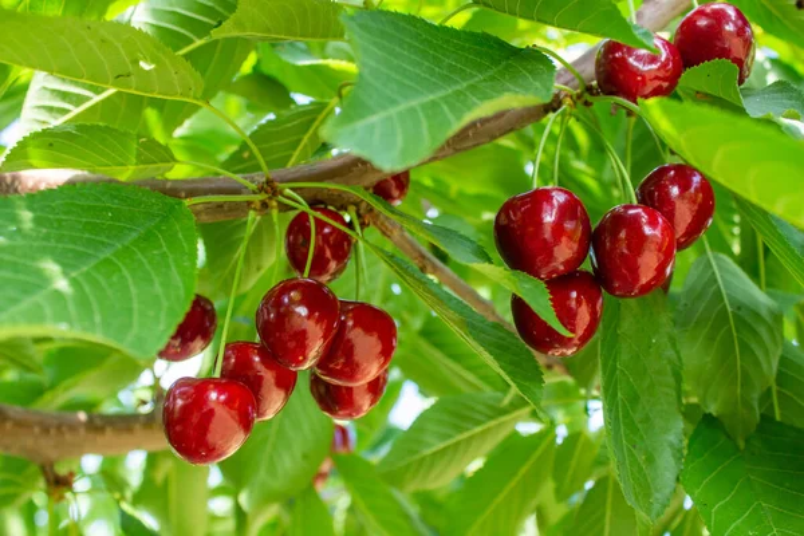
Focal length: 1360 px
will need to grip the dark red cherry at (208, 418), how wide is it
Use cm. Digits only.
2.4

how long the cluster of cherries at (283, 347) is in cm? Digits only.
9.5

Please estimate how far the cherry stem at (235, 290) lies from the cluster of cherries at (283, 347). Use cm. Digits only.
2.8

